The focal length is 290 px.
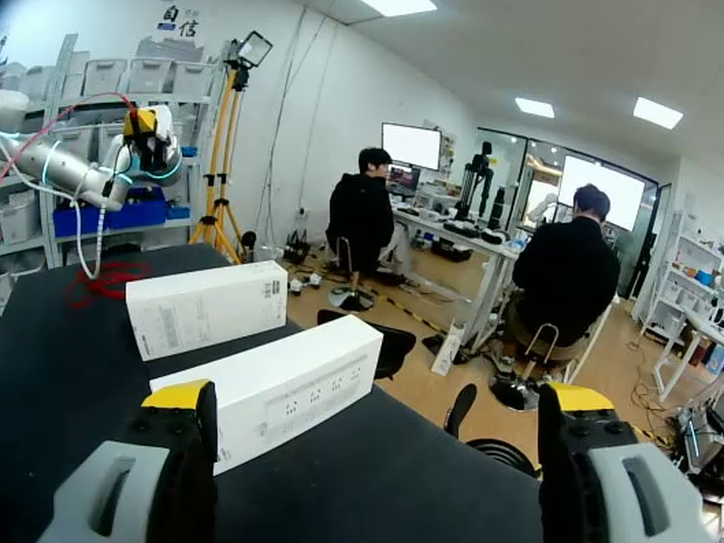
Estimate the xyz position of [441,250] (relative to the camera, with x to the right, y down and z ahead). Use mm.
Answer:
(1127, -290, 3994)

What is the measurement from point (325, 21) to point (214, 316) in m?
3.19

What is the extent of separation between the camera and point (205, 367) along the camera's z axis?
0.25m

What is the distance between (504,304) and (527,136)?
182.28 inches

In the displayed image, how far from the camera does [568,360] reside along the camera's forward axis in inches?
47.92

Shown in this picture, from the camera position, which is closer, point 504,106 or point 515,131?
point 504,106

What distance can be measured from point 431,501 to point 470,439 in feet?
3.84

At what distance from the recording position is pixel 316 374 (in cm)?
29.3

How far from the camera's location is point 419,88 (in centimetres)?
358.1

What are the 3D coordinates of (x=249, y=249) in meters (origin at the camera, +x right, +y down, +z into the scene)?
(-0.896, -0.169, 2.176)

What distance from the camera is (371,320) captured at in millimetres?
2088

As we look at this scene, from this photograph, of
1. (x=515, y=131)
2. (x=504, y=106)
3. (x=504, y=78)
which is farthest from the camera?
(x=515, y=131)

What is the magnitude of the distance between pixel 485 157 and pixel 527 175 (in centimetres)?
204.9

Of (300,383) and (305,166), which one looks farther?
(305,166)

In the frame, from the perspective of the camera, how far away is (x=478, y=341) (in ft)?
6.13

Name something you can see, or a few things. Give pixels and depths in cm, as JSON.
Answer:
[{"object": "white boxes", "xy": [268, 391], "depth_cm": 24.9}]

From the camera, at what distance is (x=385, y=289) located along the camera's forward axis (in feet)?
8.64

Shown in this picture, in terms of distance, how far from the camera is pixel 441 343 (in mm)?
1882
